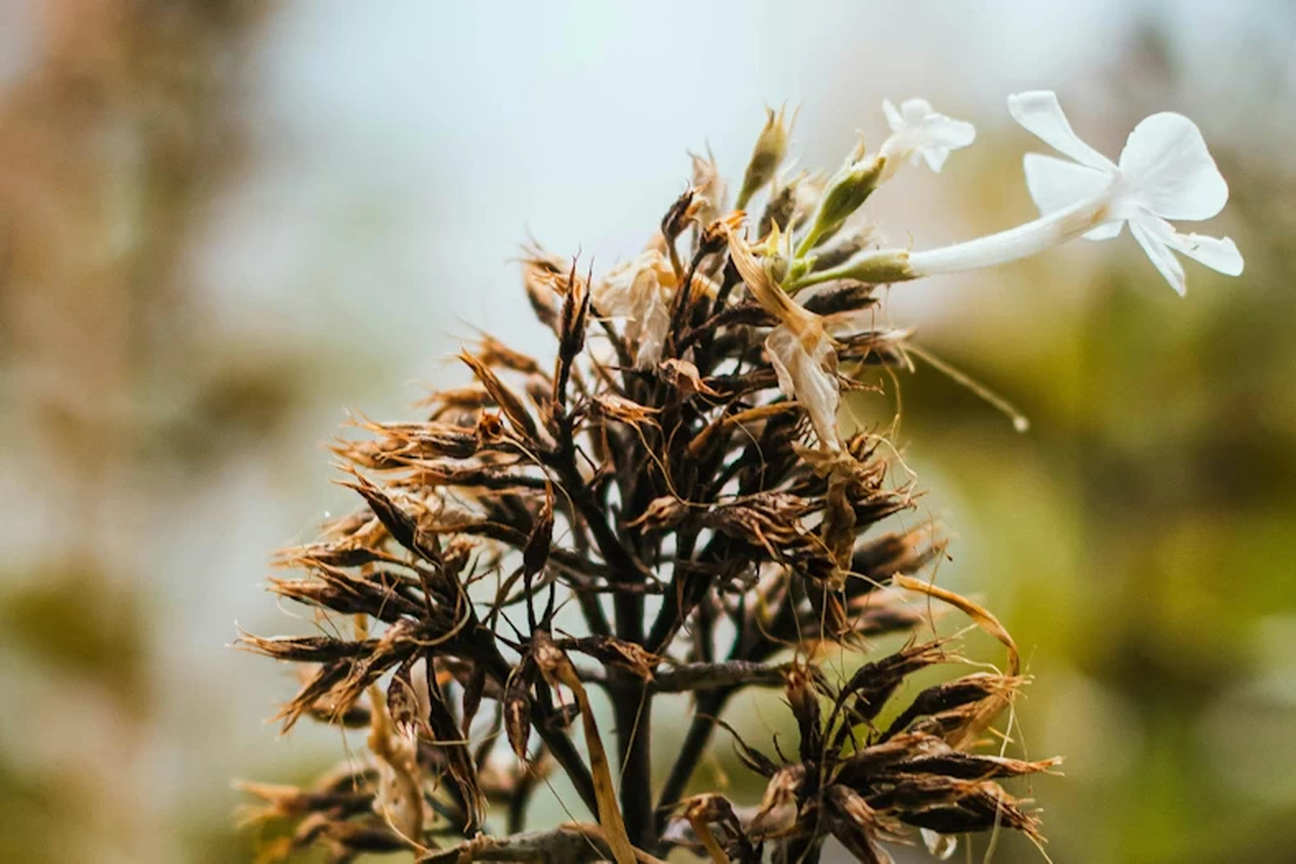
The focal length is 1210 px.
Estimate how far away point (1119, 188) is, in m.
0.10
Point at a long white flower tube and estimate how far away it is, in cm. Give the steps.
Position in the image: (1091, 202)
Edge pixels: (799, 284), (1219, 176)
Size in the image = sqrt((1219 - 799)^2 + (284 - 176)^2) = 434 px
Actual size ≈ 3.5 cm
Distance from the camera = focal length * actual size / size in the image = 1210 * 3.5 / 434 = 9.8 cm
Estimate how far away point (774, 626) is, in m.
0.11
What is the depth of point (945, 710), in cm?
9.8
